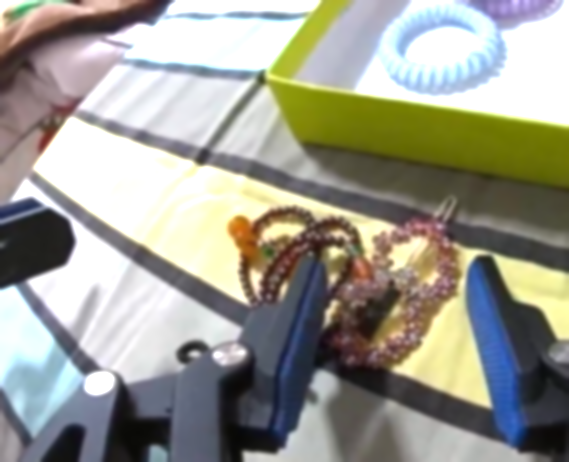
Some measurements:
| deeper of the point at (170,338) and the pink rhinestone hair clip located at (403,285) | the point at (170,338) |
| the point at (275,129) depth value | 19 centimeters |
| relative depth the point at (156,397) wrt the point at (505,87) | -7 centimeters |
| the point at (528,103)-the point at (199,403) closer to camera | the point at (199,403) |
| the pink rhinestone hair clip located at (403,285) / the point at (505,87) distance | 9 centimeters |
